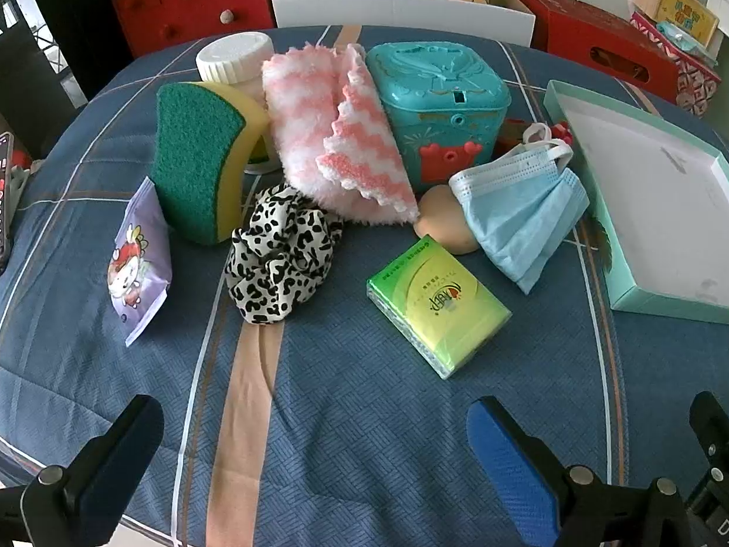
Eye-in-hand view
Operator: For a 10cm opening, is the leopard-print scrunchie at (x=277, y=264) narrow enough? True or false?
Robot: true
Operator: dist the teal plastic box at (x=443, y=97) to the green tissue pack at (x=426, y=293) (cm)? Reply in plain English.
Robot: A straight line from the teal plastic box at (x=443, y=97) to the green tissue pack at (x=426, y=293) would be 10.8cm long.
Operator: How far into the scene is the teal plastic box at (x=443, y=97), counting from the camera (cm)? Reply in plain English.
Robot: The teal plastic box at (x=443, y=97) has a depth from the camera of 16.5cm.
